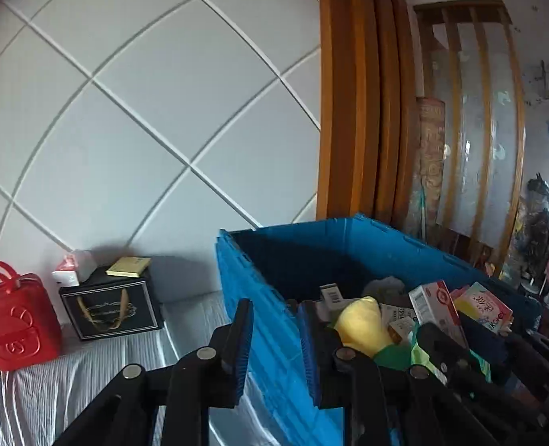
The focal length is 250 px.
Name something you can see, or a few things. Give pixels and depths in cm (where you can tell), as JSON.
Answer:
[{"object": "small white-and-red pack", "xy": [74, 268], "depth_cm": 46.4}, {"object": "barcoded white box", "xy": [332, 294], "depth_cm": 39.4}, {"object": "yellow notepad", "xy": [128, 267], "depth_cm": 57.1}, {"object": "grey striped sheet", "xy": [74, 374]}, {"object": "red plastic bag-shaped case", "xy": [12, 318]}]

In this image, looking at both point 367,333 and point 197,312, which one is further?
point 197,312

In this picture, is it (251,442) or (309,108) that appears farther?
(309,108)

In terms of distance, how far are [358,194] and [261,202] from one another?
348mm

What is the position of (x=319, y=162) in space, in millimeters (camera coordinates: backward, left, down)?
(-838, -158, -213)

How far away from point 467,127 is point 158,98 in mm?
1535

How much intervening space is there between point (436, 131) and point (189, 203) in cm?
118.4

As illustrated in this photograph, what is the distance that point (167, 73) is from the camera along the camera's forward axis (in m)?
0.561

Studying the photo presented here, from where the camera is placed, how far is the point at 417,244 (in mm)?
492

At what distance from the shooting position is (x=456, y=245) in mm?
1252

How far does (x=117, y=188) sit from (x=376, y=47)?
100.0 centimetres

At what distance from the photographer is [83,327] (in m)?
0.490

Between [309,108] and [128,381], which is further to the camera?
[309,108]

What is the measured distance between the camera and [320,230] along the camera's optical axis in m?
0.645

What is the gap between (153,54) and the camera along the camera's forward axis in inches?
20.44

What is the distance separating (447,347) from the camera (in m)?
0.106

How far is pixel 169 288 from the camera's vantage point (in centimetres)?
73.6

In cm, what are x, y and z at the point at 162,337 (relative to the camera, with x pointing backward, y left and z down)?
(-57.2, 31.0, 31.0)
